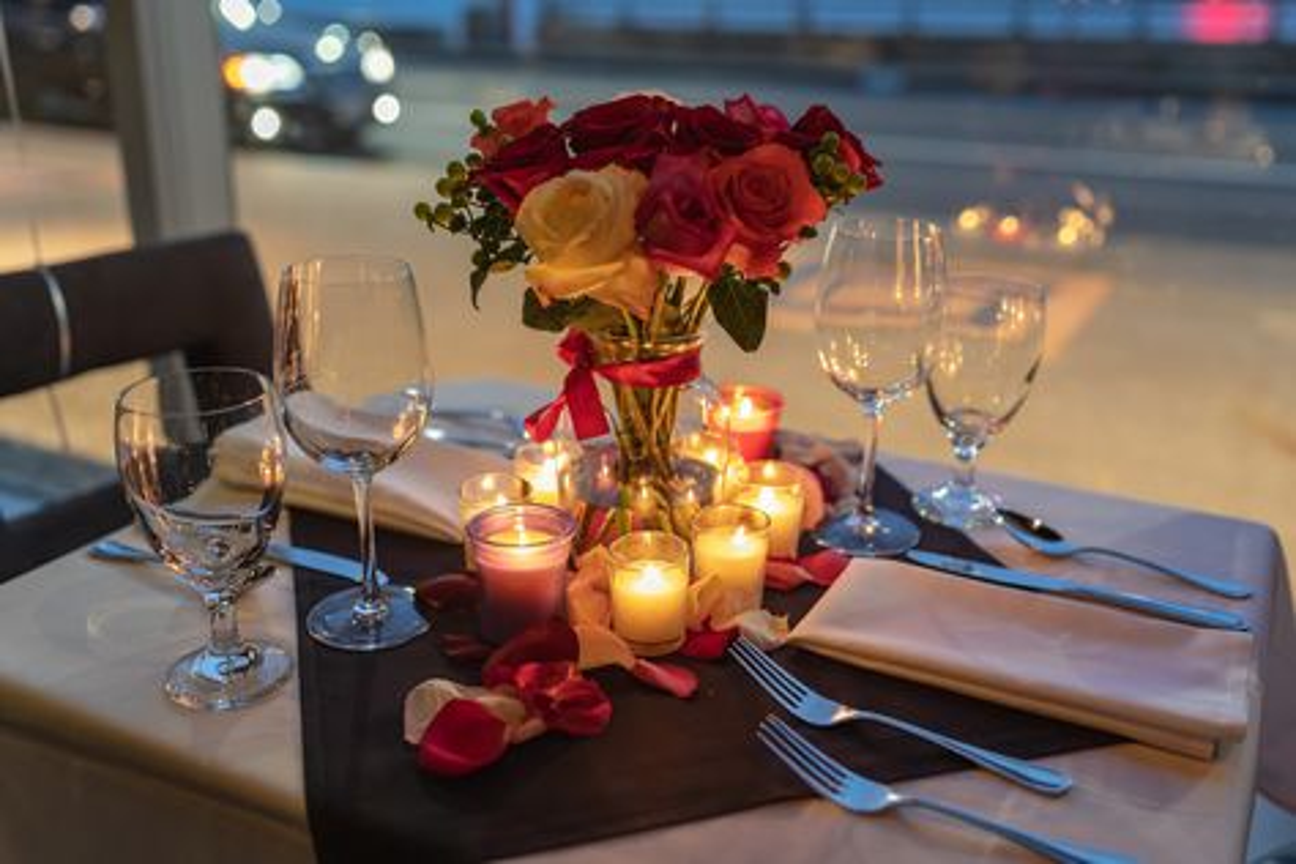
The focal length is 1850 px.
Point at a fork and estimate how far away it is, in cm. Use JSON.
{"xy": [843, 712], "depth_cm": 92.9}
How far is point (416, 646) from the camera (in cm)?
99.1
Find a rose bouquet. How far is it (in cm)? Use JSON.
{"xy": [646, 239], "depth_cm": 92.9}
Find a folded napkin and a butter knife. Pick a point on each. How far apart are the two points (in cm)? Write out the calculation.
Folded napkin: pixel (1037, 654), depth ≈ 96.7 cm
Butter knife: pixel (1081, 591), depth ≈ 105.3 cm
Gap in the image plane ≈ 5.0 cm
Depth gap = 105.3 − 96.7 = 8.6 cm
Distance = √(gap in the image plane² + depth gap²) = √(5.0² + 8.6²) = 9.9 cm
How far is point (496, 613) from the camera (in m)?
0.980
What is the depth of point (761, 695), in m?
0.950
